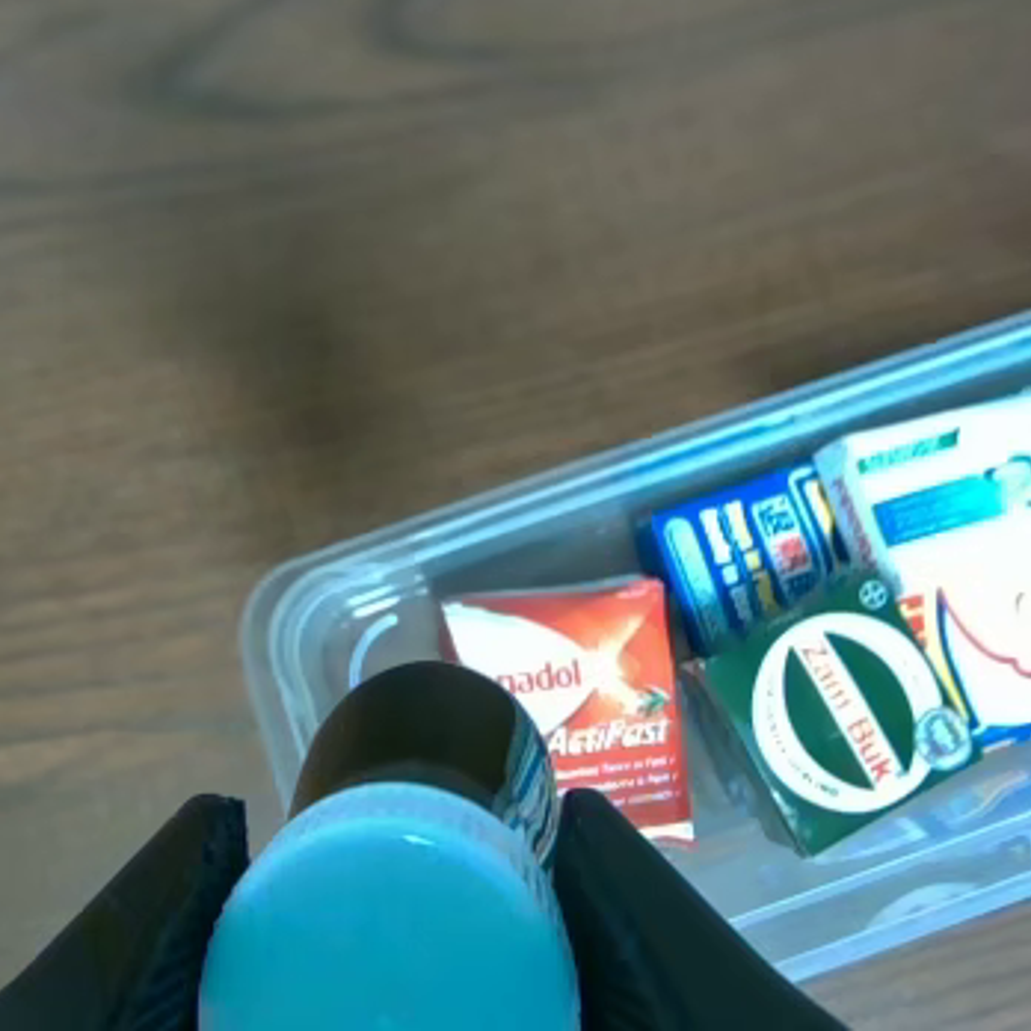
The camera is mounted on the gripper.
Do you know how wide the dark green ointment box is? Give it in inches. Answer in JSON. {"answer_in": 2.4}
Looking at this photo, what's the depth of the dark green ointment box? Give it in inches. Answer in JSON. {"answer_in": 10.8}
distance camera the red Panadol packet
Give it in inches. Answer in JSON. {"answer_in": 11.5}
